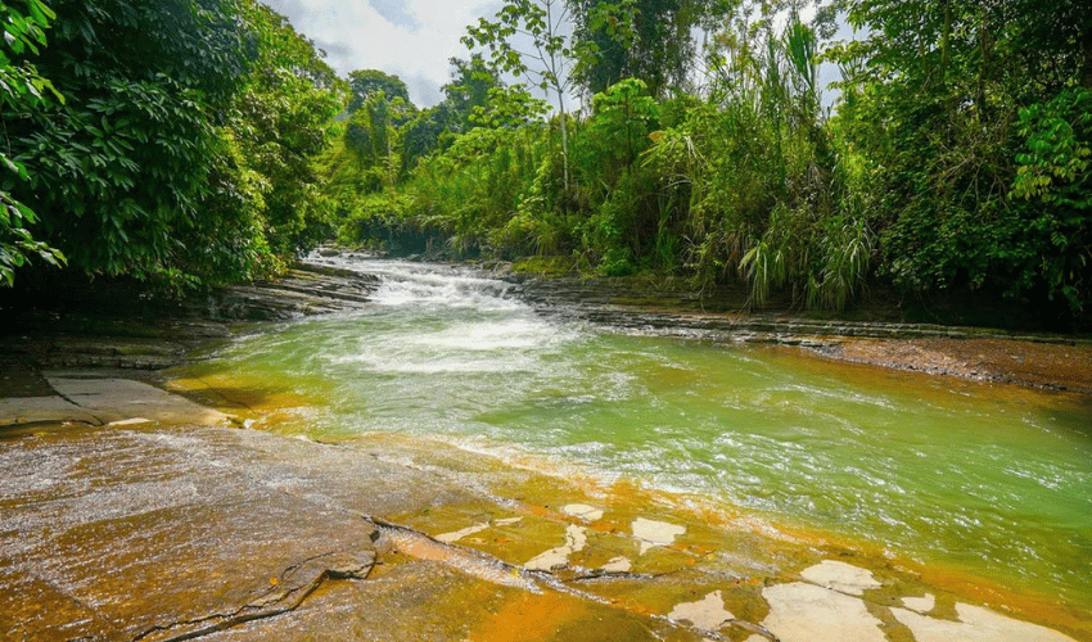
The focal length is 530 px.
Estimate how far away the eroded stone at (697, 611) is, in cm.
170.9
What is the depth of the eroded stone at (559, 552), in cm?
211.3
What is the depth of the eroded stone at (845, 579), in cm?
212.5
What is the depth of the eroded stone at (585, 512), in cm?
272.2
